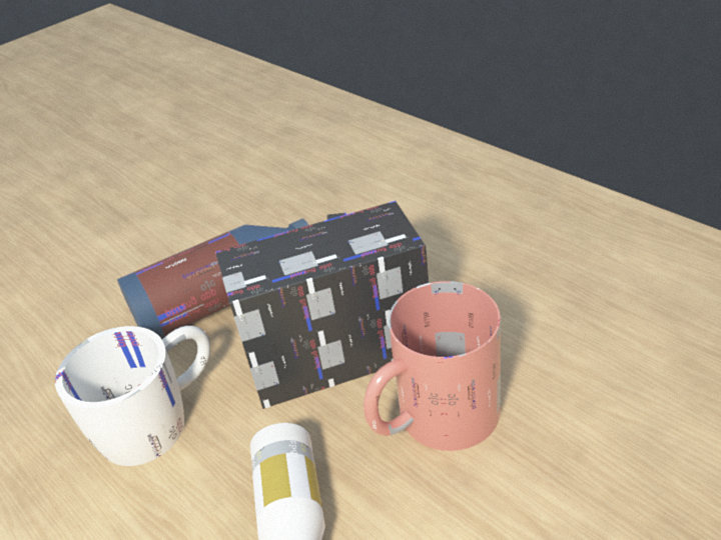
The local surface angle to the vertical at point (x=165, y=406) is 3 deg.
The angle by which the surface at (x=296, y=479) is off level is 27 deg.
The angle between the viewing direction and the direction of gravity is 51 deg.
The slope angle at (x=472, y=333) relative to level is 90 deg.
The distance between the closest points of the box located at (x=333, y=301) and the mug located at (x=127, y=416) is 1.0 in.
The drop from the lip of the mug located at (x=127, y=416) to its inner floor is 2.8 in.
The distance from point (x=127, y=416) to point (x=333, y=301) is 6.5 in.
